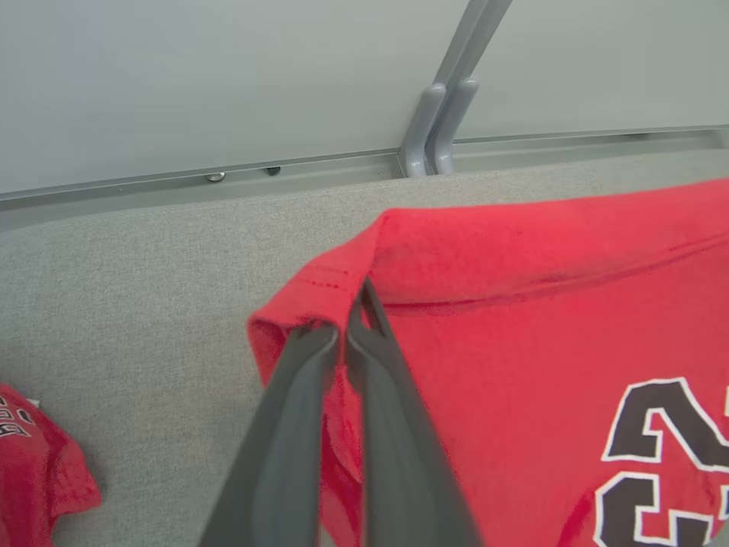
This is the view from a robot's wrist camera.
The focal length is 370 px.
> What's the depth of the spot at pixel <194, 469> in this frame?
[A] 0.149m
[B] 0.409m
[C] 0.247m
C
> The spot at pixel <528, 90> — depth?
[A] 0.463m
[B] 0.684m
B
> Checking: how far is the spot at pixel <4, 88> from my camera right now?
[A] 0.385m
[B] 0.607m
A
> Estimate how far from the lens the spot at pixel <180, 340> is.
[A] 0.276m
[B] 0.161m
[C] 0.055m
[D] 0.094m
A
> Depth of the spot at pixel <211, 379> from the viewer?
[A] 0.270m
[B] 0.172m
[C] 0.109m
A
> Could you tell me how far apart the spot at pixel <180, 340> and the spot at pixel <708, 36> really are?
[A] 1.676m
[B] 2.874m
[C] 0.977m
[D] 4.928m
C
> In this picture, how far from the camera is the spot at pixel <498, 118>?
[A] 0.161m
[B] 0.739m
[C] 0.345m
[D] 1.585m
B
